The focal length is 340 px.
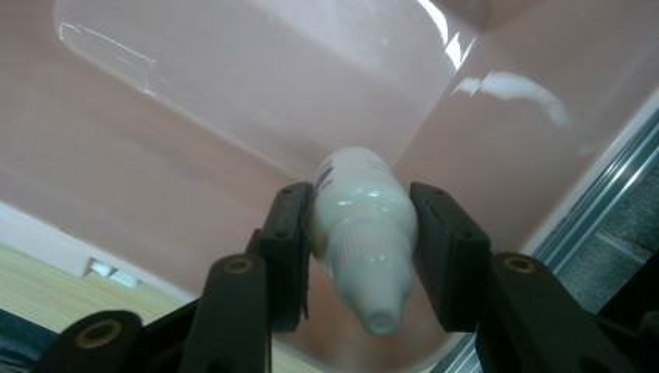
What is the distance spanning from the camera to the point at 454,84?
183 millimetres

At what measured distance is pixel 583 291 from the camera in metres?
0.823

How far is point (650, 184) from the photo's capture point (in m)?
0.738

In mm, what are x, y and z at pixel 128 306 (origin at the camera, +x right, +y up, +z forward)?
(-144, -87, 240)

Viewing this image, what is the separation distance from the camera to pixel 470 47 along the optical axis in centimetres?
18.4

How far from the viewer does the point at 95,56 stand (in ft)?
0.619

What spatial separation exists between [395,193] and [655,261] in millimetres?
916

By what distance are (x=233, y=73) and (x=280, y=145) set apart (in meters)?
0.048

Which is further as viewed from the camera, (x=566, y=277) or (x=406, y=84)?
(x=566, y=277)

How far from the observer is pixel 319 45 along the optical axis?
18.5 cm

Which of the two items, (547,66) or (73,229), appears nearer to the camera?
(73,229)

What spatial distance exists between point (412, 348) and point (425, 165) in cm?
10.0

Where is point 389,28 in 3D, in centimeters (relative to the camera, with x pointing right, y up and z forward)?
(3.3, 8.5, 18.2)

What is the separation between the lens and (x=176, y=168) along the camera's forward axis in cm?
14.3

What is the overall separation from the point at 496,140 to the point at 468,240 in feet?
0.199

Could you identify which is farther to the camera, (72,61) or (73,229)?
(72,61)

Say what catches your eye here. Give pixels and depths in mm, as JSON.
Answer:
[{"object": "small white plastic squeeze bottle", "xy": [361, 226], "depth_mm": 78}]

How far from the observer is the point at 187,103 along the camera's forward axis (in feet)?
0.640
